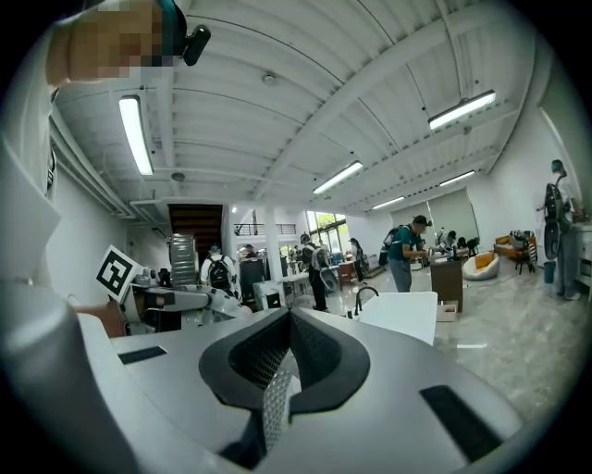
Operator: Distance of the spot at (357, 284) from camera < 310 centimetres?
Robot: No.
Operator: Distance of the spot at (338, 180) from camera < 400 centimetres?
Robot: Yes.
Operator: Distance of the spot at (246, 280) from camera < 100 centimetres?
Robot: No.
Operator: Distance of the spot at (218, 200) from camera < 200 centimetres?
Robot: No.
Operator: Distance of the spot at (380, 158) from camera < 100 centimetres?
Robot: No.
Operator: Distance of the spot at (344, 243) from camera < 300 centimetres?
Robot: No.
